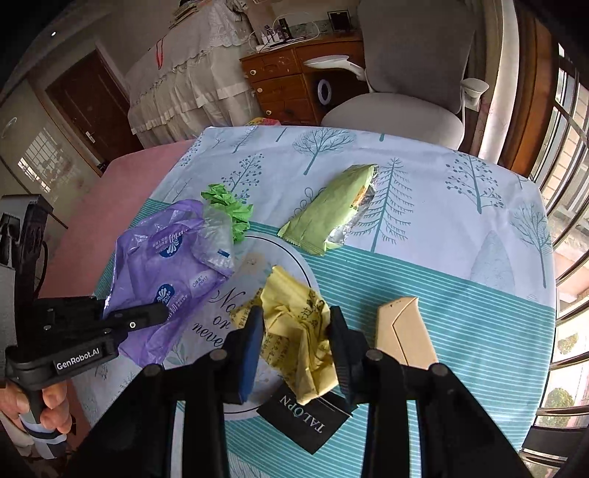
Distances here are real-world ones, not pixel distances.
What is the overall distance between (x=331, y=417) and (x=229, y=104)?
4.831 ft

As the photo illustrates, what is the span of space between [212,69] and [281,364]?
1.428m

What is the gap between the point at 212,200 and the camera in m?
0.248

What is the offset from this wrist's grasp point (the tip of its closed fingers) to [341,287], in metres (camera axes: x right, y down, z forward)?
(0.040, -0.006, 0.064)

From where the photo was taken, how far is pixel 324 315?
0.355 ft

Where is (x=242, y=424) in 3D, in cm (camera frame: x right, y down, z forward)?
(-4.7, 15.0, 15.1)

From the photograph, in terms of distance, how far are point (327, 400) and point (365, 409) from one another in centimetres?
3.3

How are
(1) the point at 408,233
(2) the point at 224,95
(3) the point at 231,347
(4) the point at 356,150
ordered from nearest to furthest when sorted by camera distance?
1. (3) the point at 231,347
2. (1) the point at 408,233
3. (4) the point at 356,150
4. (2) the point at 224,95

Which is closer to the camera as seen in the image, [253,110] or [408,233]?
[408,233]

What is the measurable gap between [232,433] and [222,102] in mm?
1493

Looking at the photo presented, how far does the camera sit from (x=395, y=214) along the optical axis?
21.5cm

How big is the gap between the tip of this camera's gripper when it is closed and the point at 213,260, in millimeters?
70

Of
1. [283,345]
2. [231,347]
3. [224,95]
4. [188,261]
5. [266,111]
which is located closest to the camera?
[231,347]

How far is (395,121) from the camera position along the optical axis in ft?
1.948

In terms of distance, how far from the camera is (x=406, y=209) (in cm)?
21.4

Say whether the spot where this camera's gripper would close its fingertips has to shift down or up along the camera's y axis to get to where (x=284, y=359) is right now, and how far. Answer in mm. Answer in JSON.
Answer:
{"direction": "down", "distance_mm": 20}

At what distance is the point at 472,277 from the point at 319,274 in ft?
0.484

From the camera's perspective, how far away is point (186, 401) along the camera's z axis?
1.95 inches

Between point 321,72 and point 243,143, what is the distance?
38.11 inches

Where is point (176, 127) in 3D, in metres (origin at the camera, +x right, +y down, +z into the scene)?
(-0.922, -0.978, 1.377)

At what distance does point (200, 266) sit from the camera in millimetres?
151

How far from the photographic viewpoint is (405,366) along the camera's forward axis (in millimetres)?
68

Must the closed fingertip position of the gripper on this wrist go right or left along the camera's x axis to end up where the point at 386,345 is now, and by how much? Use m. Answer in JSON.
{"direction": "right", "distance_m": 0.062}

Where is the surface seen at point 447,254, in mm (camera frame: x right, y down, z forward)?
(143, 1, 177)

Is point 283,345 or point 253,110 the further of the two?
point 253,110

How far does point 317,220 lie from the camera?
0.213m

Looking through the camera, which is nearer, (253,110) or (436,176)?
(436,176)
